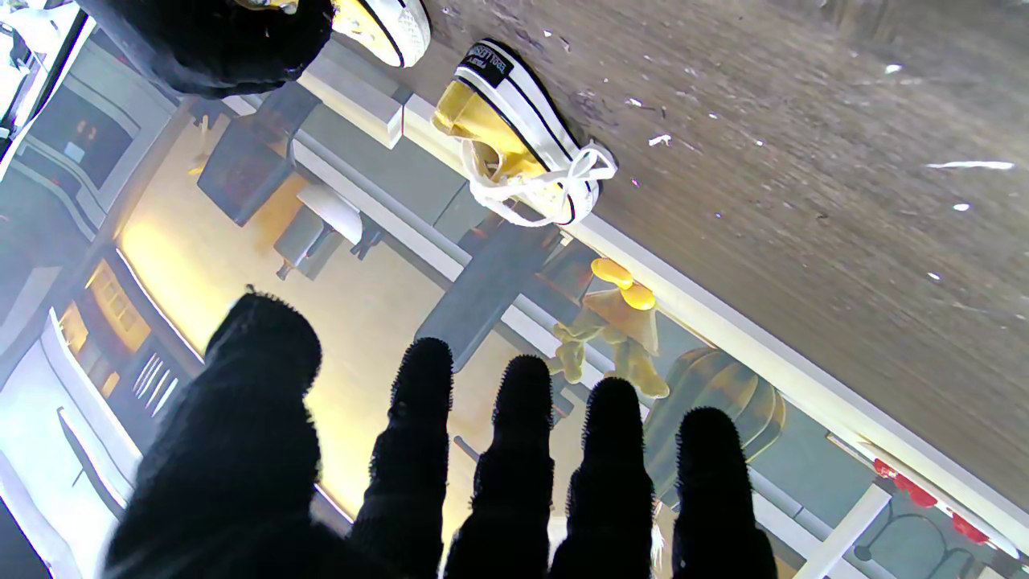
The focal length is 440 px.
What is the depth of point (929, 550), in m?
0.506
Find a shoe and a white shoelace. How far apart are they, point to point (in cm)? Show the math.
Shoe: at (526, 162), depth ≈ 35.4 cm
White shoelace: at (491, 191), depth ≈ 36.8 cm
Offset in the image plane ≈ 3.5 cm
Depth offset = 36.8 - 35.4 = 1.4 cm
Total distance = √(offset in the image plane² + depth offset²) = √(3.5² + 1.4²) = 3.8 cm
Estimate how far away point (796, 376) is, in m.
0.515
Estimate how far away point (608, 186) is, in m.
0.427
